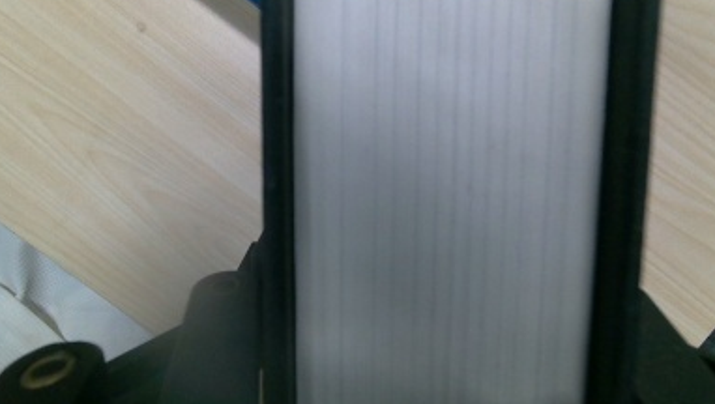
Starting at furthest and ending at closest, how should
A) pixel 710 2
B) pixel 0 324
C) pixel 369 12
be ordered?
pixel 0 324 → pixel 710 2 → pixel 369 12

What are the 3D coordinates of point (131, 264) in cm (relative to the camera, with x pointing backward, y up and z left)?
(-25.5, -3.9, 14.1)

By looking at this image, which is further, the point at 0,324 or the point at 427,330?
the point at 0,324

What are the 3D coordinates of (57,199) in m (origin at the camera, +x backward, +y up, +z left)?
(-0.251, 0.002, 0.187)

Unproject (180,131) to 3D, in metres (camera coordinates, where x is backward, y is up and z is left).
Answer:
(-0.247, 0.043, 0.108)

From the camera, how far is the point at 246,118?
0.247 metres

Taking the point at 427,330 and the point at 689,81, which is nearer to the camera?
the point at 427,330

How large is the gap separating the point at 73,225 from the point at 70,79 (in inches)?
3.54

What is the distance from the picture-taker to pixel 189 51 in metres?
0.243

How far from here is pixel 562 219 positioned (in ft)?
0.185

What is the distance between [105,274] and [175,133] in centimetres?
9.9

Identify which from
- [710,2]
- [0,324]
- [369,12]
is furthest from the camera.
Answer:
[0,324]

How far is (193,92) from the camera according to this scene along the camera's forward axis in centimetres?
24.5

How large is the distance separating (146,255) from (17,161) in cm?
9.8

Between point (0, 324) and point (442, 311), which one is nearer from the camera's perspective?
point (442, 311)

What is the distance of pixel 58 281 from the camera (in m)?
0.315

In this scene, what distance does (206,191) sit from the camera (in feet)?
0.822

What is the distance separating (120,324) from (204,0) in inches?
9.56

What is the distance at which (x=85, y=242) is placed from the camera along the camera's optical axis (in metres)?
0.253

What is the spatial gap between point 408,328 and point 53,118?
27.9cm

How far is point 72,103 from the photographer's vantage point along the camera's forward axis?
0.808ft

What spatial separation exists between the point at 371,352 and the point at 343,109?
36 mm

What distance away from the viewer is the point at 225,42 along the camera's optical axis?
0.795ft
